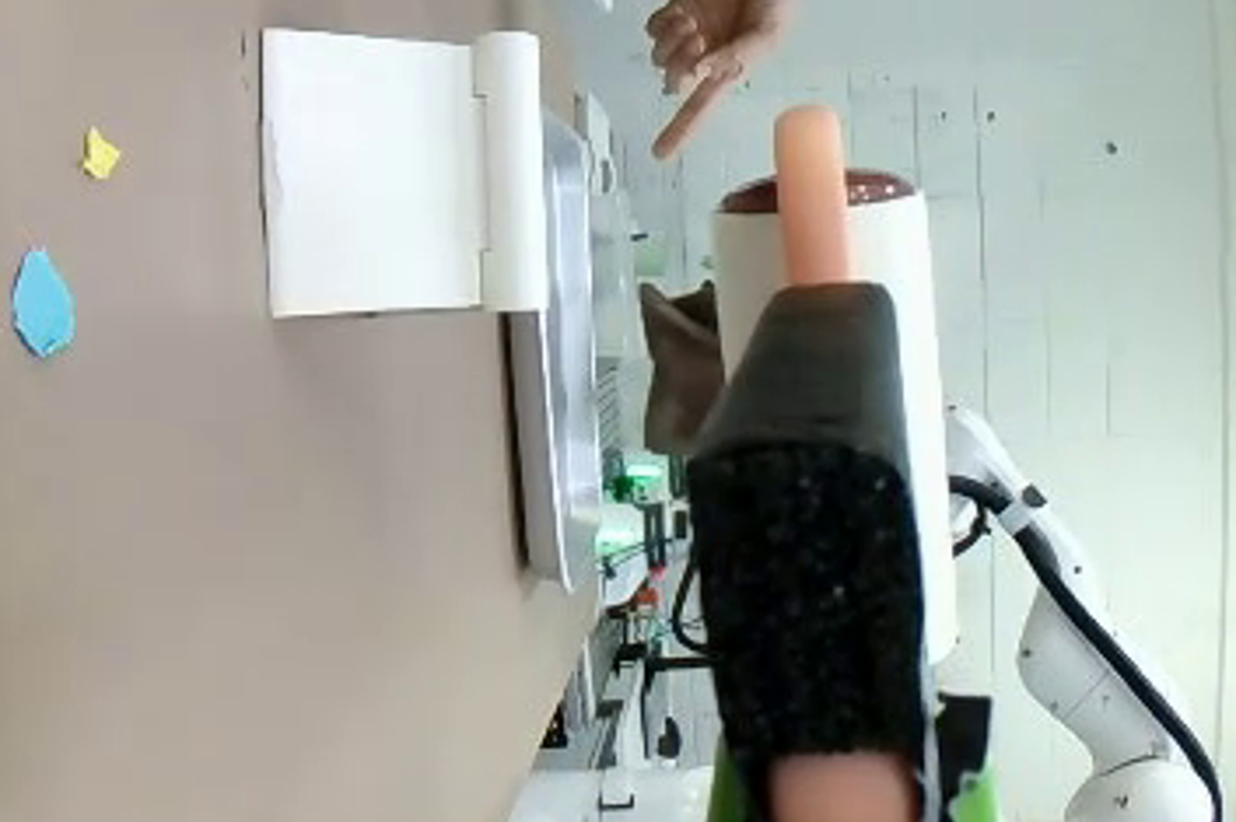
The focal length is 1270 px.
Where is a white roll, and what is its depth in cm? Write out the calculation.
Pixel: (505, 64)
Edge pixels: (505, 32), (514, 309)
Size in the image = √((514 - 505)² + (309 - 32)²) = 277 px
Actual size ≈ 10.6 cm
Distance from the camera = focal length · actual size / size in the image = 1270 · 10.6 / 277 = 48.6 cm
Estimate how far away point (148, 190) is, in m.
0.331
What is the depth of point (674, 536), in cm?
255.7
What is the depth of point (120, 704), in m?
0.296
